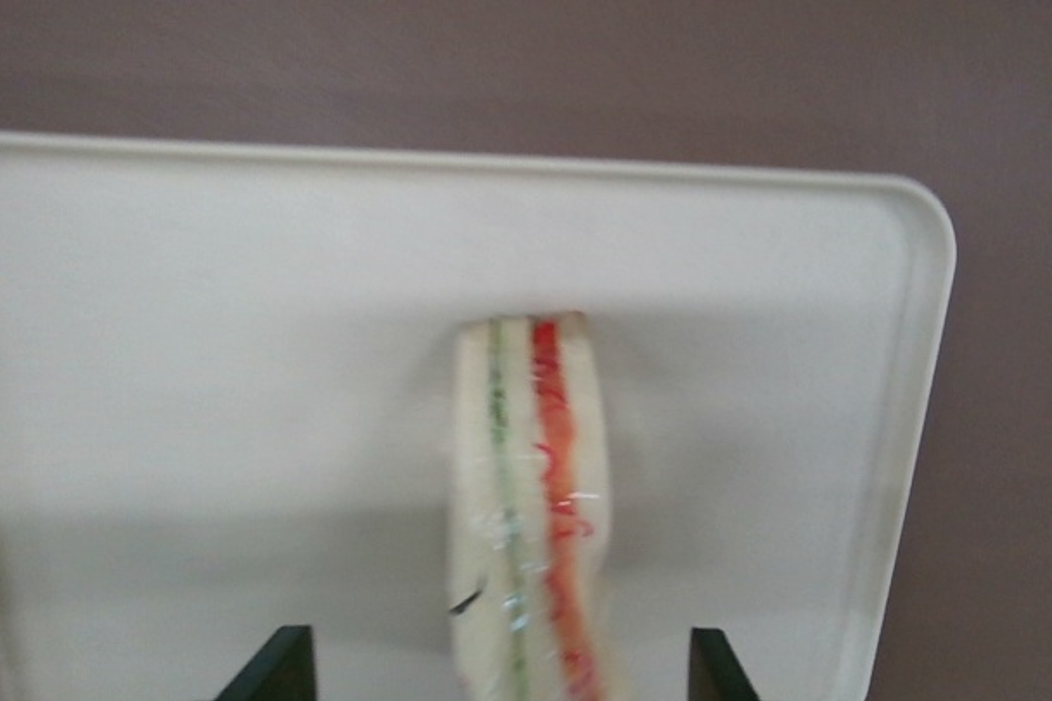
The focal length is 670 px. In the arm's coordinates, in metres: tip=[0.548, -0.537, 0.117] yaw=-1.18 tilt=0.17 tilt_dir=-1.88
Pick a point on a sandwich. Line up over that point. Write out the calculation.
Sandwich: pixel (526, 554)
Where the gripper would land: (495, 539)
Offset right in the picture ≈ 0.010 m
Offset up in the picture ≈ -0.005 m
Picture right, in the arm's axes = (cos(yaw), sin(yaw)) = (cos(-1.18), sin(-1.18)) = (0.381, -0.925)
Picture up, in the arm's axes = (-sin(yaw), cos(yaw)) = (0.925, 0.381)
Move = offset right · picture right + offset up · picture up = 0.010 · (0.381, -0.925) + (-0.005) · (0.925, 0.381) = (-0.001, -0.011) m
New position = tip + move = (0.548, -0.537) + (-0.001, -0.011) = (0.547, -0.548) m
Length of the move = √((-0.001)² + (-0.011)²) = 0.011 m
Lined up to begin with (within 0.02 m)? 0.011 < 0.02, so yes
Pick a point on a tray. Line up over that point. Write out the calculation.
Tray: pixel (172, 277)
Where the gripper would land: (495, 539)
Offset right in the picture ≈ -0.107 m
Offset up in the picture ≈ 0.081 m
Picture right, in the arm's axes = (cos(yaw), sin(yaw)) = (cos(-1.18), sin(-1.18)) = (0.381, -0.925)
Picture up, in the arm's axes = (-sin(yaw), cos(yaw)) = (0.925, 0.381)
Move = offset right · picture right + offset up · picture up = -0.107 · (0.381, -0.925) + 0.081 · (0.925, 0.381) = (0.034, 0.130) m
New position = tip + move = (0.548, -0.537) + (0.034, 0.130) = (0.582, -0.407) m
Length of the move = √(0.034² + 0.130²) = 0.134 m
Lined up to begin with (within 0.02 m)? 0.134 ≥ 0.02, so no
